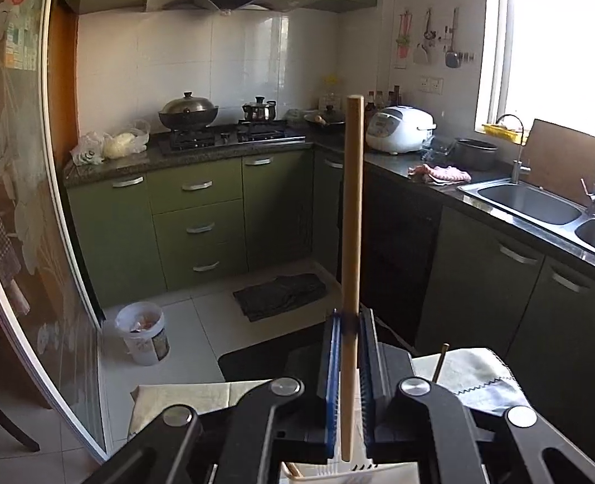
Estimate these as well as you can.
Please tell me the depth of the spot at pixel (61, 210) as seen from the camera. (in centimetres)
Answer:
~122.0cm.
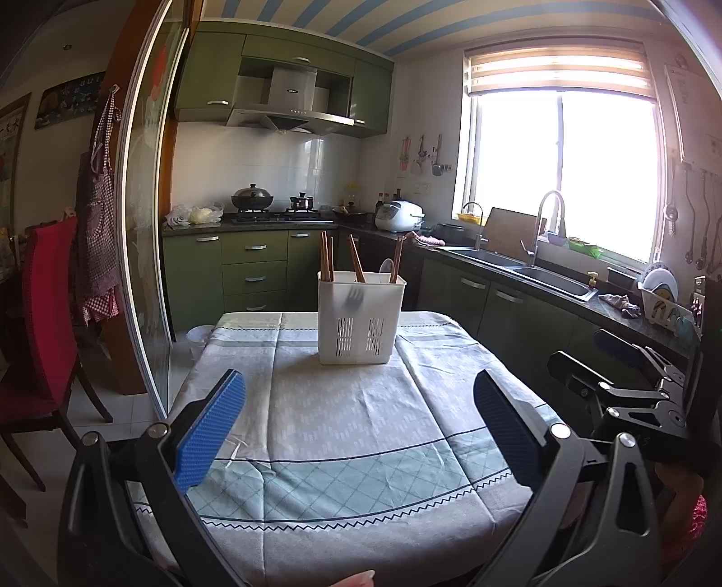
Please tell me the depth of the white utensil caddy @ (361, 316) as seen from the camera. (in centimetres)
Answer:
~45.9cm.
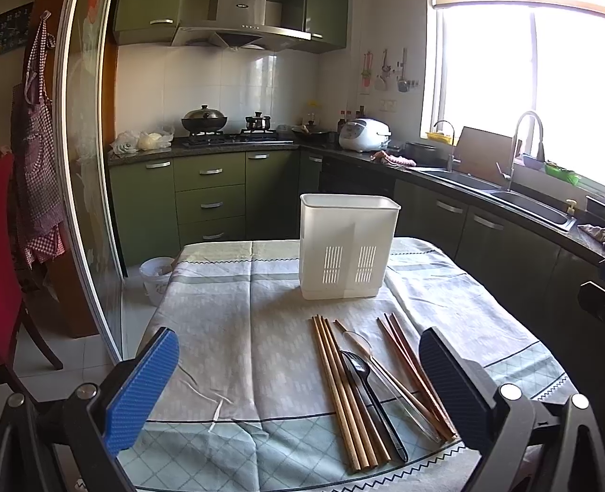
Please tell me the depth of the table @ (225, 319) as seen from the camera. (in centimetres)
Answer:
~40.1cm.
